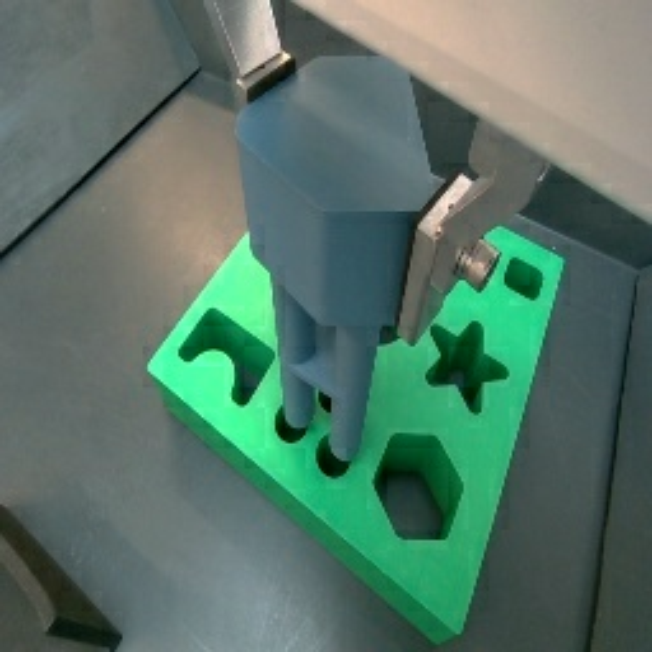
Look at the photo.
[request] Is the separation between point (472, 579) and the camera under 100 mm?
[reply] nope
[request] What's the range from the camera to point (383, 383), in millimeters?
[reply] 272 mm
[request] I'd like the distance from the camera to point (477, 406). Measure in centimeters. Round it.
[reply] 27 cm
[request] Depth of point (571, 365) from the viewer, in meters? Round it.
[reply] 0.33 m
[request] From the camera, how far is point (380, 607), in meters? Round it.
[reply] 0.26 m
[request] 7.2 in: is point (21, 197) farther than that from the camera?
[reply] yep
